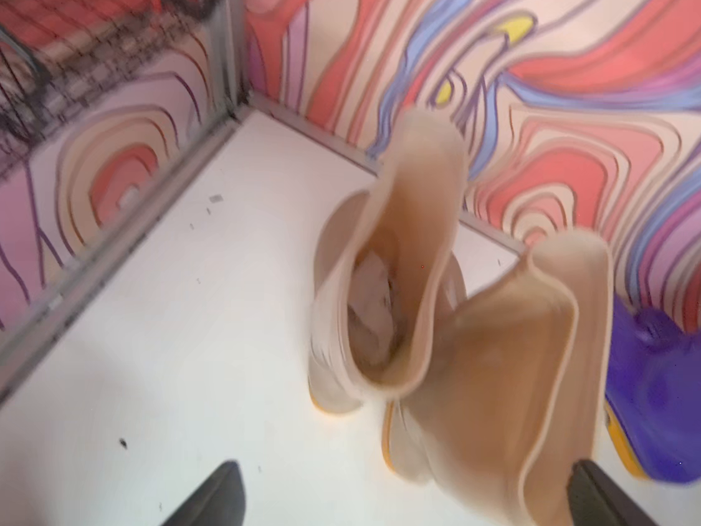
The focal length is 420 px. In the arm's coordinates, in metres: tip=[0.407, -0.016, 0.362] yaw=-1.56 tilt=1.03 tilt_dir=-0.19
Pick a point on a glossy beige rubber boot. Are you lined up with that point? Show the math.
Glossy beige rubber boot: at (526, 420)
Going straight down, the gripper lands at: (286, 505)
Error right in the picture: about 0.094 m
Error up in the picture: about 0.032 m
Picture right, in the arm's axes = (cos(yaw), sin(yaw)) = (cos(-1.56), sin(-1.56)) = (0.011, -1.000)
Picture up, in the arm's axes = (-sin(yaw), cos(yaw)) = (1.000, 0.011)
Move = error right * picture right + error up * picture up = 0.094 * (0.011, -1.000) + 0.032 * (1.000, 0.011) = (0.033, -0.094) m
New position = tip + move = (0.407, -0.016) + (0.033, -0.094) = (0.440, -0.110) m
Length of the move = sqrt(0.033^2 + (-0.094)^2) = 0.100 m
Lined up (within 0.02 m)? 0.100 >= 0.02, so no
